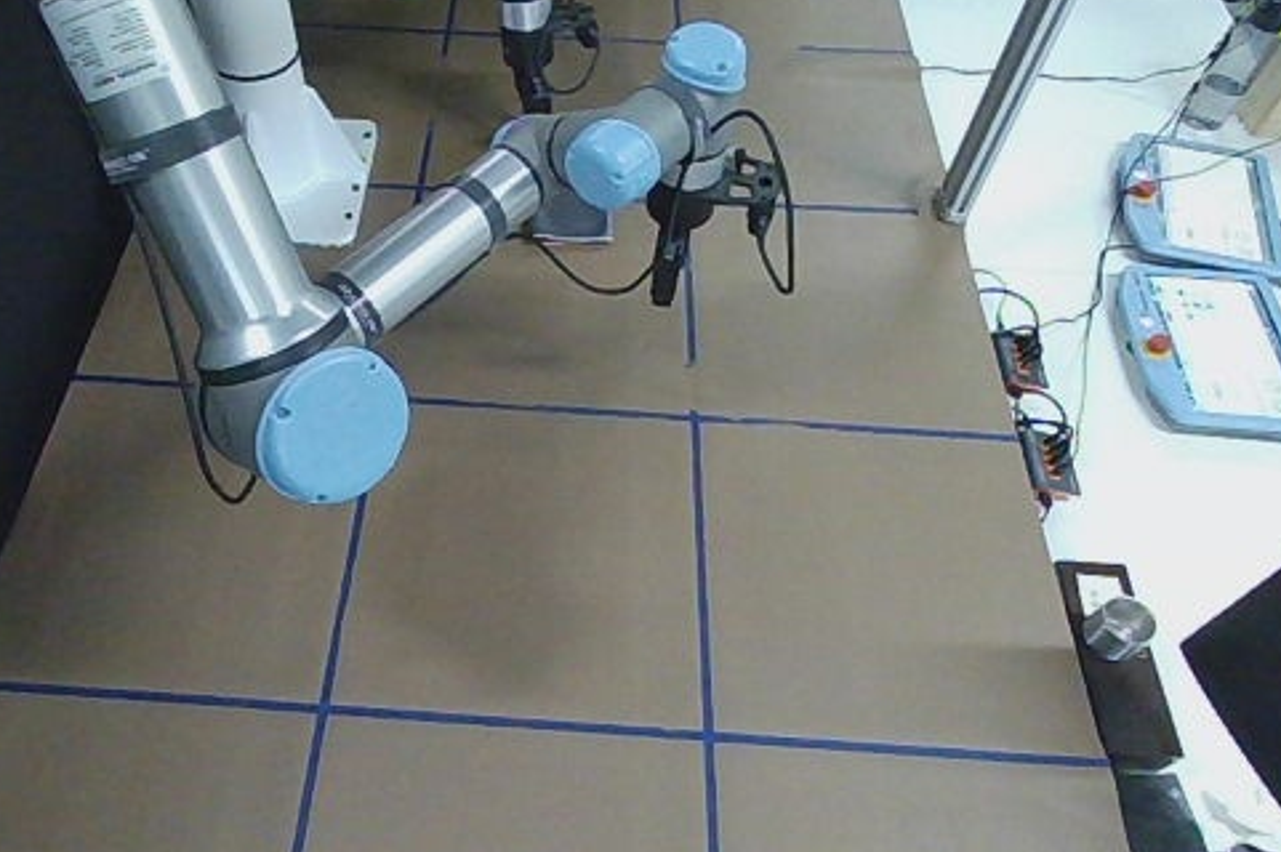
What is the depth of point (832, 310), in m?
1.346
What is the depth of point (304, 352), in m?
0.678
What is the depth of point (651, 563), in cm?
112.2
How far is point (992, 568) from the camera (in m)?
1.115
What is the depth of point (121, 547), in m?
1.129
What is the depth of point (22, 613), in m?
1.083
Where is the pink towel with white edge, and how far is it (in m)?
(565, 216), 1.430 m
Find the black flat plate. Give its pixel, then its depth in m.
(1130, 701), 1.064 m
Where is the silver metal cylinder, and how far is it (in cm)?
(1119, 627), 109.0 cm
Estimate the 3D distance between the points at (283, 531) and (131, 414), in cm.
26.8
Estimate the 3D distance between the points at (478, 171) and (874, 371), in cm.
63.5
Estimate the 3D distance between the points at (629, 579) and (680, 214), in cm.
40.5
